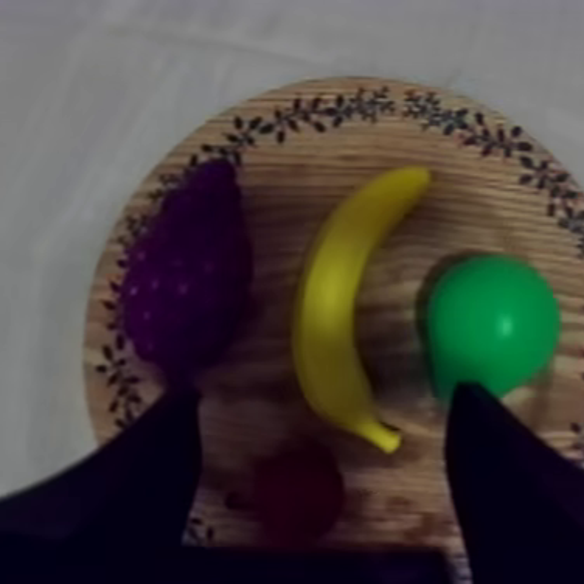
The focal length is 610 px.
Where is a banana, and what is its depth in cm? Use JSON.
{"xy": [344, 311], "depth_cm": 29.3}
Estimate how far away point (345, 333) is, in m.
0.294
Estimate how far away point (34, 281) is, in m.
0.331
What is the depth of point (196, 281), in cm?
28.3
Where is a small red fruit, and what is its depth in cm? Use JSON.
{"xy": [297, 488], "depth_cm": 28.4}
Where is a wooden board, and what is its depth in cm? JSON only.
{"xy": [336, 106], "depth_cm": 32.7}
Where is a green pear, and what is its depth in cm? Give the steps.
Pixel: (493, 317)
Opposite edges: (423, 332), (559, 317)
Size in pixels = √((559 − 423)² + (332 − 317)²) = 137 px
Actual size ≈ 6.6 cm
Distance = focal length × actual size / size in pixels = 610 × 6.6 / 137 = 29.4 cm
